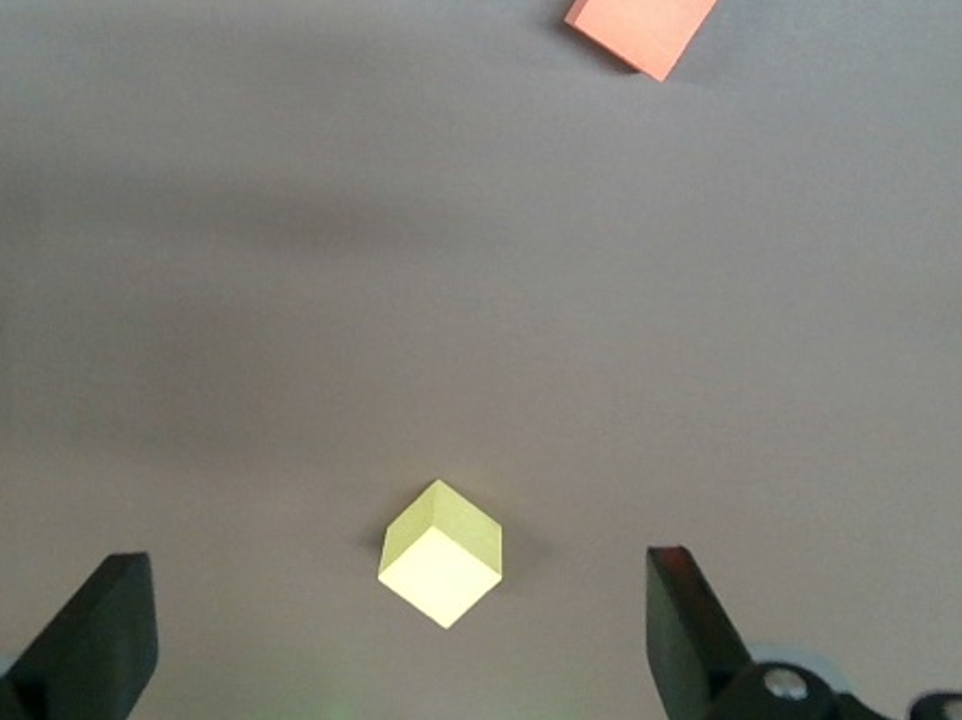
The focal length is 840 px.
When swapping the yellow cube located at x=439, y=563 and the orange block located at x=647, y=1, which object travels toward the left of the frame: the yellow cube located at x=439, y=563 or the orange block located at x=647, y=1?
The orange block
Which direction, right or left from the camera's perspective, does the yellow cube located at x=439, y=563 travel if someone pushes it directly away from the orange block located at x=647, y=1?
Left
